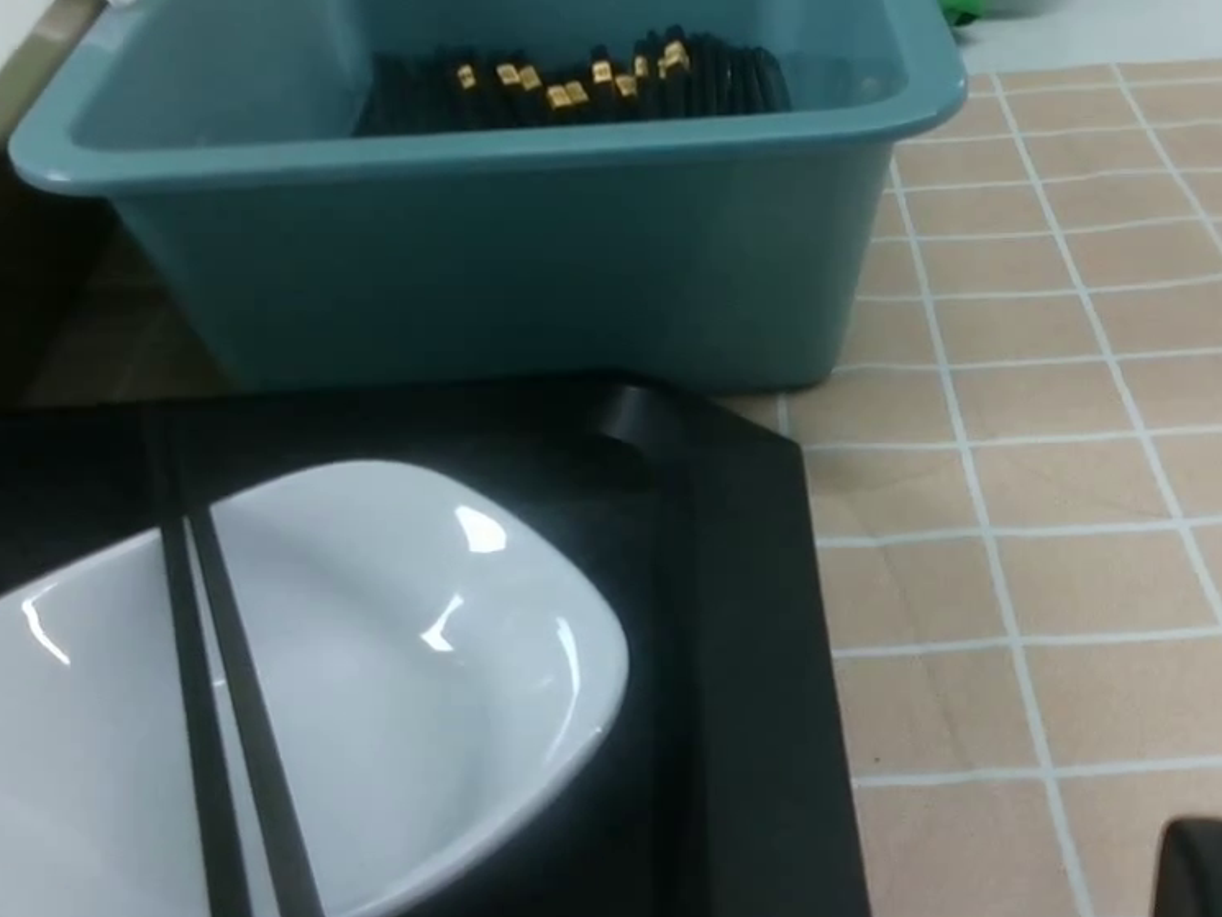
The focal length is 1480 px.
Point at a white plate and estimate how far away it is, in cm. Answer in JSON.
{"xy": [420, 688], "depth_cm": 33.0}
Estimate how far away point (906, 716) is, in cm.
33.4
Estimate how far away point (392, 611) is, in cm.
33.8
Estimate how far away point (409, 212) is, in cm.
36.4
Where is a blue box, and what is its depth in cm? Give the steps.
Pixel: (469, 261)
Endpoints: (13, 155), (889, 155)
Span in the image = 889 - 13 = 876 px
Real span: about 20.9 cm
Depth = focal length * real span / span in the image = 1480 * 20.9 / 876 = 35.3 cm
